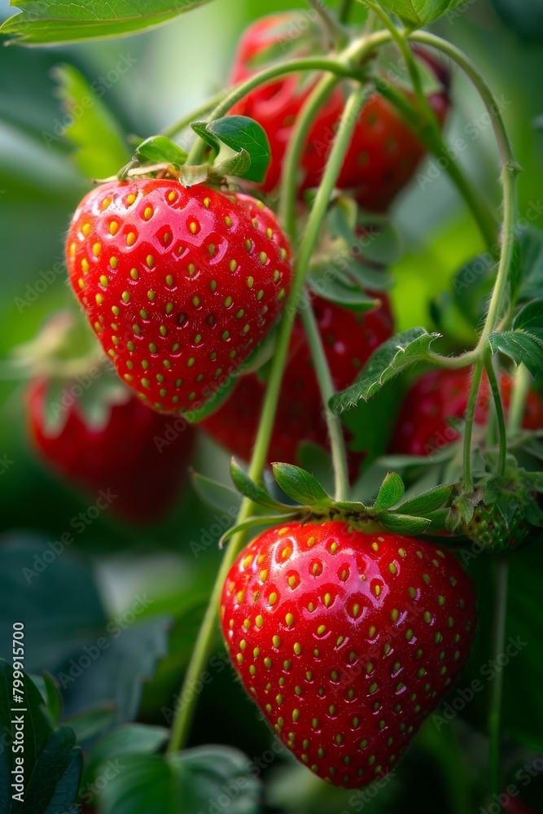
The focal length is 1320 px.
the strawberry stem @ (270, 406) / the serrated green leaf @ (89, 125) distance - 88mm
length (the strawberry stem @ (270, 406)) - 103mm
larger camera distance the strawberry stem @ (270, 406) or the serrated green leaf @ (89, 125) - The serrated green leaf
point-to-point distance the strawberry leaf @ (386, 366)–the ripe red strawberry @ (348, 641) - 38mm
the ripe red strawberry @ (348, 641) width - 36mm
